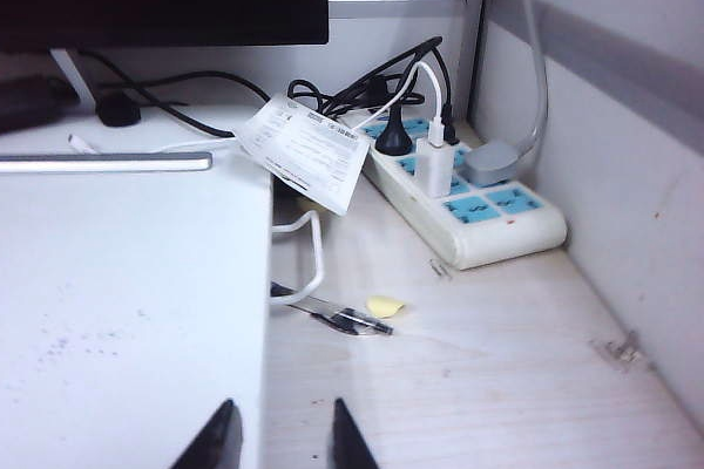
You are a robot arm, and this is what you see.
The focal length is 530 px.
power strip pixel: (469,196)
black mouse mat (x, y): Not visible.
paper tag visible: Yes.
